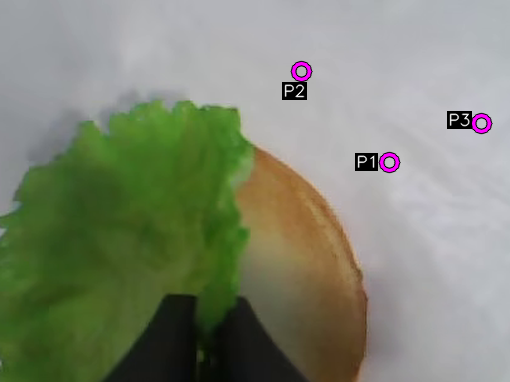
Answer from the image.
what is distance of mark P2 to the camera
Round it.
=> Roughly 18 cm.
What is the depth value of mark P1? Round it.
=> The camera is 17 cm from mark P1.
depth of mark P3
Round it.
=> The depth is 17 cm.
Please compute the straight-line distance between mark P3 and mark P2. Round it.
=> Looks like 5 cm.
